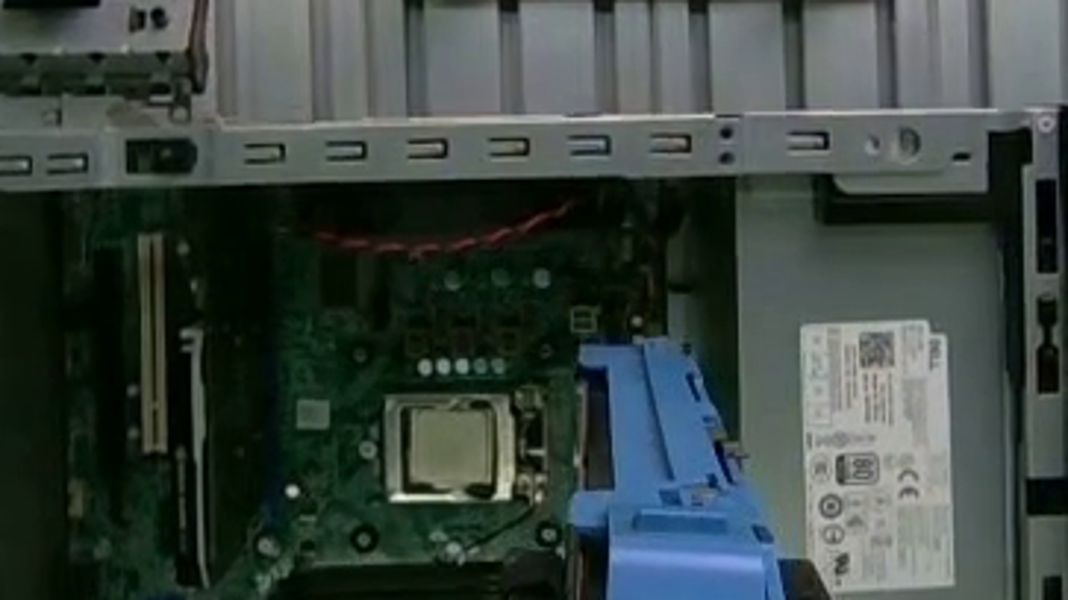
> Please determine how far apart the square silver processor located at (451,448) and the green motherboard located at (363,360) are. Report lengths in centimeters. Reply in plain English.
About 5.0 cm apart.
> Please compute the straight-line distance between the plain grey power supply located at (881,272) and the small perforated metal panel located at (54,30). Report lengths in centimeters. Reply in plain English.
It comes to 25.6 cm.
> Would a 3.1 cm slot accommodate the square silver processor widthwise?
No
> Determine whether the green motherboard or the plain grey power supply is closer to the camera. Reply in plain English.
It's the plain grey power supply.
> the square silver processor or the small perforated metal panel nearer to camera
Reply in plain English.
It's the small perforated metal panel.
